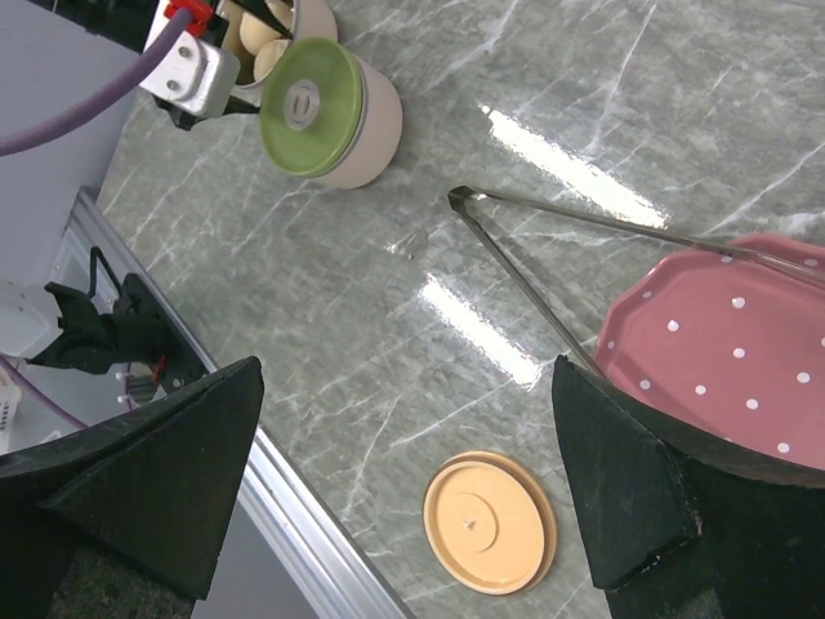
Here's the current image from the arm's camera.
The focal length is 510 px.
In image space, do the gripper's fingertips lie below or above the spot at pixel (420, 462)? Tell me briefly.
In the photo, the gripper's fingertips are above the spot at pixel (420, 462).
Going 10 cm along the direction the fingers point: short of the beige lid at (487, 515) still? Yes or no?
No.
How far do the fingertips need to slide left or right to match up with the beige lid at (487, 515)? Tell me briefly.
Just about 5.7 cm right.
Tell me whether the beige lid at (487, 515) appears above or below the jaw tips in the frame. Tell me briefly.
In the frame, the beige lid at (487, 515) is below the jaw tips.
